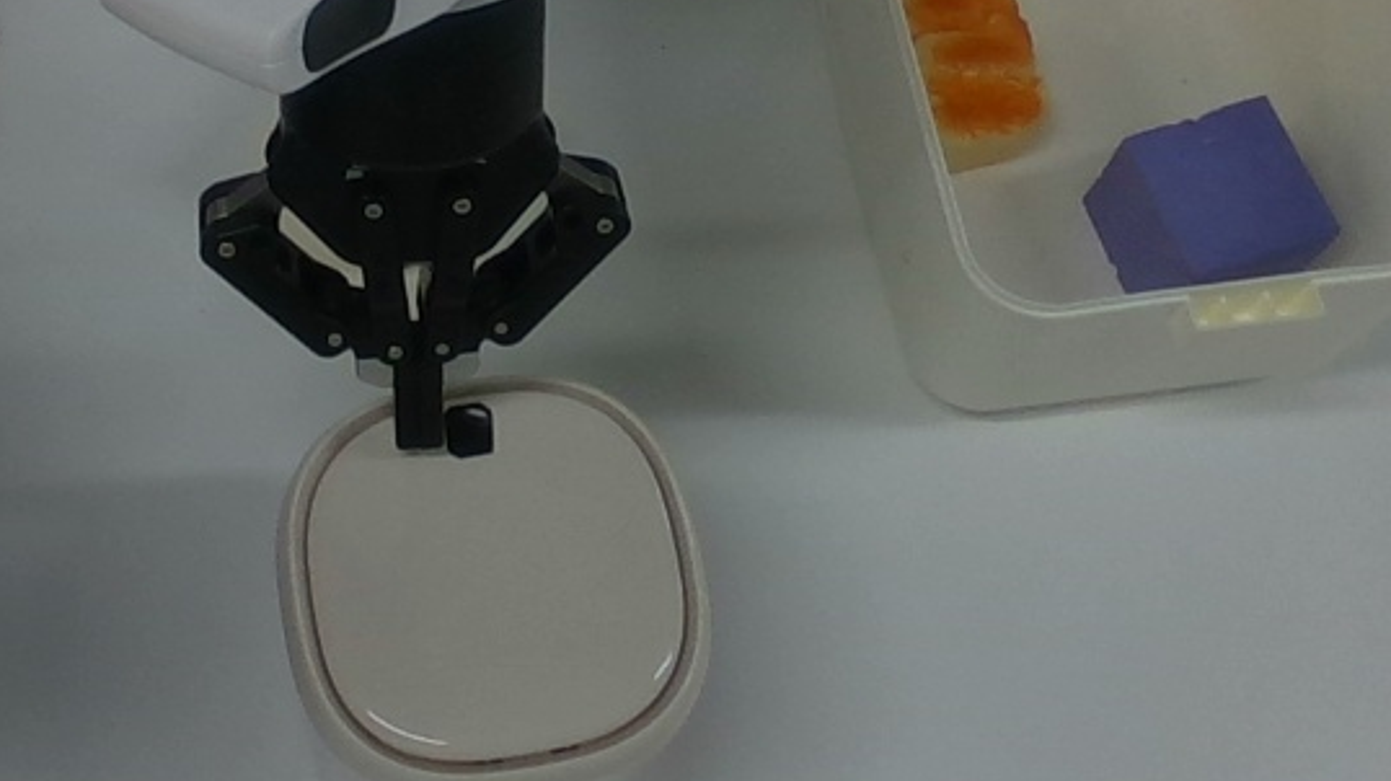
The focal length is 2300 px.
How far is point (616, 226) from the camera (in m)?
0.672
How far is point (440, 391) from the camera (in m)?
0.709
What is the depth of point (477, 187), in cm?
66.0
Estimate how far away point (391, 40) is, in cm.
59.7
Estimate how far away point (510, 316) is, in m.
0.690
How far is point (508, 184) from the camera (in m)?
0.660
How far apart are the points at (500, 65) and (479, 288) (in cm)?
10.9
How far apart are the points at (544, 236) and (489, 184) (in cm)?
3.5
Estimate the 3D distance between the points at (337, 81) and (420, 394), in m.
0.144
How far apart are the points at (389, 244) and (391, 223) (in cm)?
0.6
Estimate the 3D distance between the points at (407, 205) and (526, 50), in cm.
6.8
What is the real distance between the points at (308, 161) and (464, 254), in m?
0.054
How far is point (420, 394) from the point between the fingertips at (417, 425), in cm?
1.8
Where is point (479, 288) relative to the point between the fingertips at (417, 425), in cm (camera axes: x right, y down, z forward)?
1.9, -4.4, -3.1
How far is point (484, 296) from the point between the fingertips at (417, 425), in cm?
5.8
